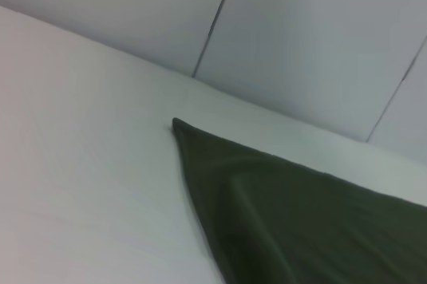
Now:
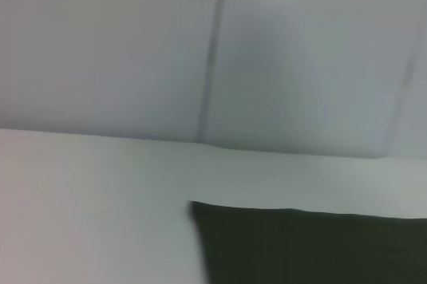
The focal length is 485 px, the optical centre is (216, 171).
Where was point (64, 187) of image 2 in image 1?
[49, 70]
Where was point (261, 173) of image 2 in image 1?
[248, 119]
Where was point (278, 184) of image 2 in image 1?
[263, 132]
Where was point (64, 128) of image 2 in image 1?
[60, 24]
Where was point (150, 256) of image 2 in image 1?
[124, 148]
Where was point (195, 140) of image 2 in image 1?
[190, 74]
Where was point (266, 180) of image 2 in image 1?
[253, 126]
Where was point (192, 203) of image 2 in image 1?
[174, 119]
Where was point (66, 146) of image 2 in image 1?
[59, 40]
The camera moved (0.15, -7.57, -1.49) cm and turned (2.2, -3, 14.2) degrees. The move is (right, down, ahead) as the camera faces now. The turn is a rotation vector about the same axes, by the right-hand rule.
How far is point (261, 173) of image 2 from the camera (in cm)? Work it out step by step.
In image 1: (248, 119)
Lens distortion: small
Without the rotation = (248, 119) rotated by (-2.2, 3, -14.2) degrees = (262, 128)
Disparity in y = 128 - 173 = -45 px
Pixels from centre = 128 - 171 = -43 px
Depth = (focal length · move down - pixels from centre · move ahead) / disparity = (485 · (-7.57) - (-43) · (-1.49)) / (-45) = (-3671.45 - 64.07) / (-45) = -3735.52 / (-45) = 83.0 cm
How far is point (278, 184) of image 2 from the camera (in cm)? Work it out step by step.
In image 1: (263, 132)
Lens distortion: small
Without the rotation = (263, 132) rotated by (-2.2, 3, -14.2) degrees = (280, 137)
Disparity in y = 137 - 184 = -47 px
Pixels from centre = 137 - 171 = -34 px
Depth = (focal length · move down - pixels from centre · move ahead) / disparity = (485 · (-7.57) - (-34) · (-1.49)) / (-47) = (-3671.45 - 50.66) / (-47) = -3722.11 / (-47) = 79.2 cm
